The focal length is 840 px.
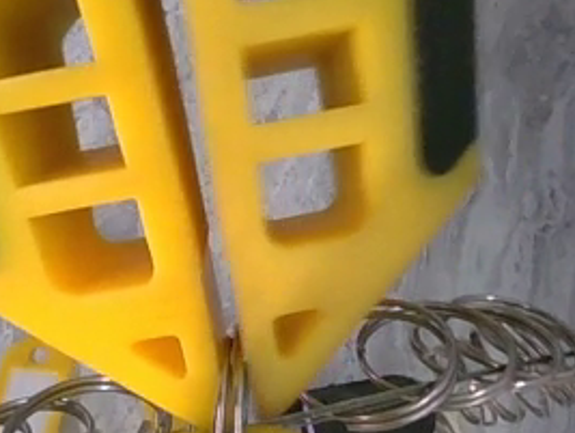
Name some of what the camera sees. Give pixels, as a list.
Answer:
- keyring [225, 408]
- yellow tag [33, 382]

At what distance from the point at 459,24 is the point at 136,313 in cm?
4.2

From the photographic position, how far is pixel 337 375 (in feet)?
0.849

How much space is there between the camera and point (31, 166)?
80mm

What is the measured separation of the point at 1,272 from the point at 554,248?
22.8cm

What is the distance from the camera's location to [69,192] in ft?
0.259

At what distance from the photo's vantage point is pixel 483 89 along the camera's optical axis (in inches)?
11.49

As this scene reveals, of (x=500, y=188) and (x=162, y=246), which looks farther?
(x=500, y=188)

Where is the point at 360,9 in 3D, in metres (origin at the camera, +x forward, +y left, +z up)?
(0.074, -0.006, 0.018)

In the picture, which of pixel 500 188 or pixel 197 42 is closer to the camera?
pixel 197 42

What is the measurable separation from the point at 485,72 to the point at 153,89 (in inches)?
9.28

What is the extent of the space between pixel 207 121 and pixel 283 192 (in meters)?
0.193

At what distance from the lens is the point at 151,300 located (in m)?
0.085

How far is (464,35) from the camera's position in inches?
3.00

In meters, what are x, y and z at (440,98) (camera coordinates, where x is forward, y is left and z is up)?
(0.079, -0.014, 0.011)

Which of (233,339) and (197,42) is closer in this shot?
(197,42)

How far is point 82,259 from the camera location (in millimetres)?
87

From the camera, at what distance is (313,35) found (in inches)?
2.93
